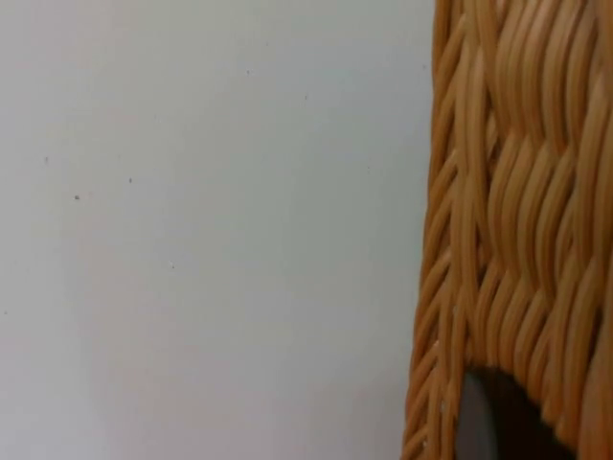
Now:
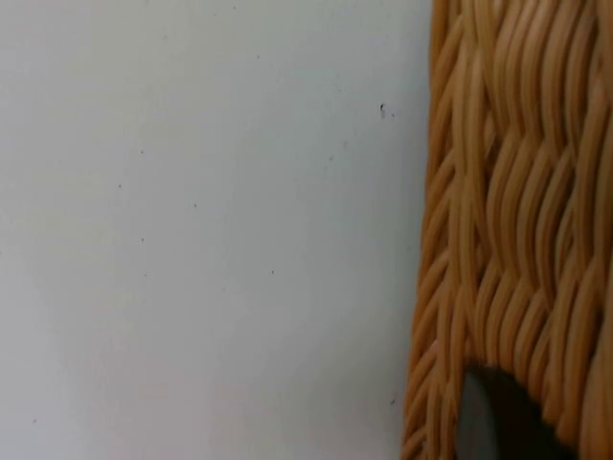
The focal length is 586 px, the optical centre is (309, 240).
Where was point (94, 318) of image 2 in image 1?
[221, 190]
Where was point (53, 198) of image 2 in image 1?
[194, 83]
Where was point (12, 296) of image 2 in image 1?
[161, 161]
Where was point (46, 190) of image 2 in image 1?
[189, 75]
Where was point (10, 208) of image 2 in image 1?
[162, 87]
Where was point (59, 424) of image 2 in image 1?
[190, 277]
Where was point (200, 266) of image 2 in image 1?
[307, 158]
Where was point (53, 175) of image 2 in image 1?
[195, 64]
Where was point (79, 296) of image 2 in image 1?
[210, 169]
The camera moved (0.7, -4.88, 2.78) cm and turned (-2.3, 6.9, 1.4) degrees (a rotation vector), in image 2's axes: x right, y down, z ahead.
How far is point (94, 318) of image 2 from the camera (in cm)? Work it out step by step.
Match in image 1: (221, 190)
Lens distortion: small
With the camera's turn undone = (221, 190) rotated by (2.3, -6.9, -1.4) degrees = (145, 168)
Disparity in y = 168 − 318 = -150 px
Pixels from centre = 168 − 240 = -72 px
Depth = (focal length × move down − pixels from centre × move ahead) / disparity = (586 × (-4.88) − (-72) × 2.78) / (-150) = (-2859.68 − (-200.16)) / (-150) = -2659.52 / (-150) = 17.7 cm
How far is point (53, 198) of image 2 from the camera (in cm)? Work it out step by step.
Match in image 1: (194, 83)
Lens distortion: small
With the camera's turn undone = (194, 83) rotated by (2.3, -6.9, -1.4) degrees = (112, 56)
Disparity in y = 56 − 198 = -142 px
Pixels from centre = 56 − 240 = -184 px
Depth = (focal length × move down − pixels from centre × move ahead) / disparity = (586 × (-4.88) − (-184) × 2.78) / (-142) = (-2859.68 − (-511.52)) / (-142) = -2348.16 / (-142) = 16.5 cm
